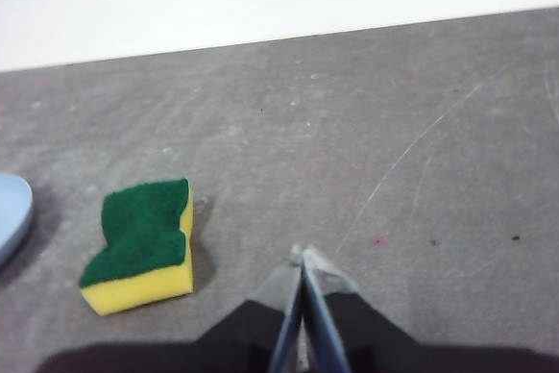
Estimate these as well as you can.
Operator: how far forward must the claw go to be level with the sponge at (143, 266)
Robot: 12.0 cm
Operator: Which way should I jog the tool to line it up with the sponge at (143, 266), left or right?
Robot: left
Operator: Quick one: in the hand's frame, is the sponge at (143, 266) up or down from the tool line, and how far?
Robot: down by 8.0 cm
